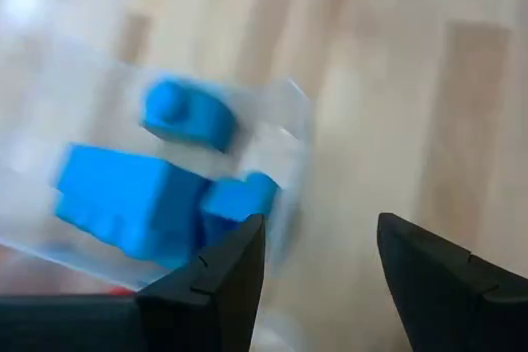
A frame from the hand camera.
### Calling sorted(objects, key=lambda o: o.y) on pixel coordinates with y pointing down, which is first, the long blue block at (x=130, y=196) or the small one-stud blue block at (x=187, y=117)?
the small one-stud blue block

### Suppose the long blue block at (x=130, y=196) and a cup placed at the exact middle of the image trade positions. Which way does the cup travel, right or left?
left

